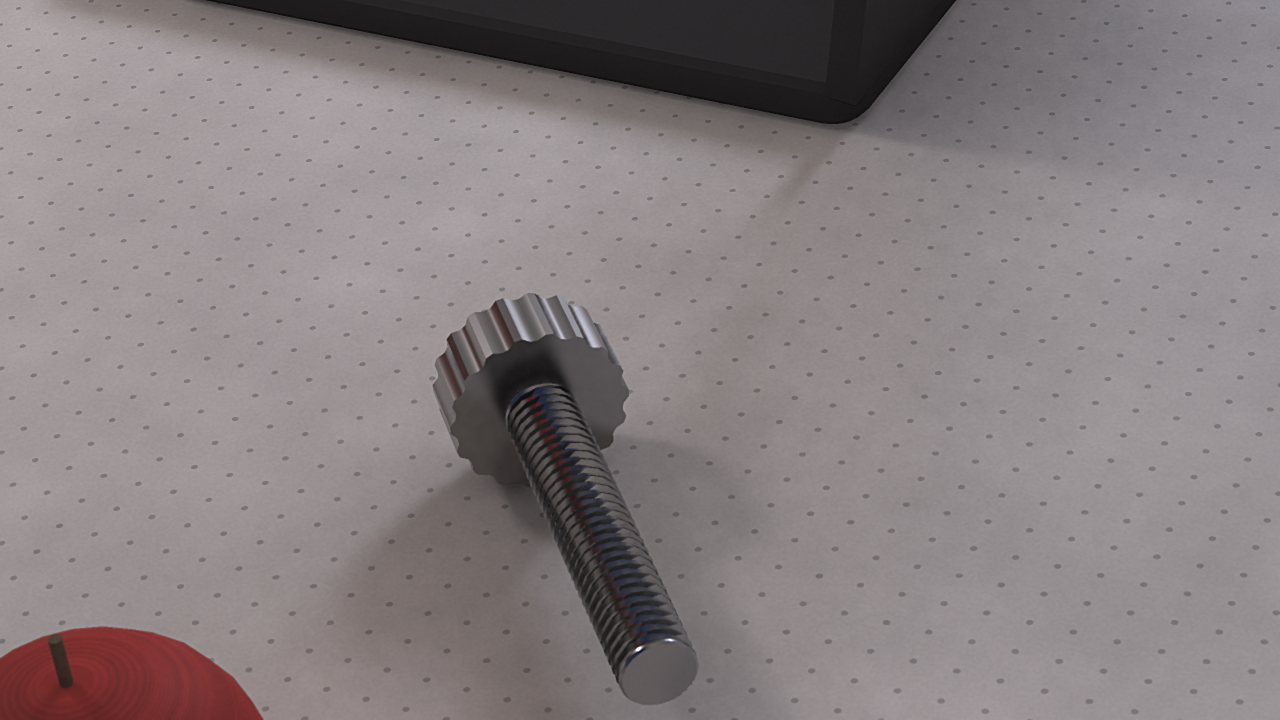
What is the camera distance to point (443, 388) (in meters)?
0.646

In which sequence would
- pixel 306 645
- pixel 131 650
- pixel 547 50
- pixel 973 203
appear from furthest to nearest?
pixel 547 50, pixel 973 203, pixel 306 645, pixel 131 650

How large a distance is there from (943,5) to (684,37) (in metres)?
0.068

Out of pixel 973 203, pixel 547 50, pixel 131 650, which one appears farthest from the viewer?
pixel 547 50

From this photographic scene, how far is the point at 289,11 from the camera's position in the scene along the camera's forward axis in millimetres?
818

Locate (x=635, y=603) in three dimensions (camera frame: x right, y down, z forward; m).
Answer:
(-0.001, 0.046, 0.580)

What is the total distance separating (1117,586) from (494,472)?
0.431 feet

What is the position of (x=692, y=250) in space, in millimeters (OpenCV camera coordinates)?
(12, -25, 719)

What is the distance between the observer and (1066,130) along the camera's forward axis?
745 mm

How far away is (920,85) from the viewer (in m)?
0.767

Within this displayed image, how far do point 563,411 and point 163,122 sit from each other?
0.200 metres

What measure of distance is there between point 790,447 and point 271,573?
0.368ft

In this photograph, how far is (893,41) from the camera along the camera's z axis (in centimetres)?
75.8

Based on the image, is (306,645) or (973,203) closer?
(306,645)

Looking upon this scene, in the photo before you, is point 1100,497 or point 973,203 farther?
point 973,203

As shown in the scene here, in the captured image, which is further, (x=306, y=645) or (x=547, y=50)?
(x=547, y=50)

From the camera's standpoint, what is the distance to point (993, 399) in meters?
0.664

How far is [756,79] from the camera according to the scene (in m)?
0.757

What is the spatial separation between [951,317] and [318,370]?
142mm

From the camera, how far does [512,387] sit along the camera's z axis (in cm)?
63.7

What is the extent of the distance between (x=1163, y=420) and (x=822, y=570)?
84 millimetres

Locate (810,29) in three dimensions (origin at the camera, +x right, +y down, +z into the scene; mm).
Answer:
(42, -82, 770)

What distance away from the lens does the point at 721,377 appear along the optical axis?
679mm
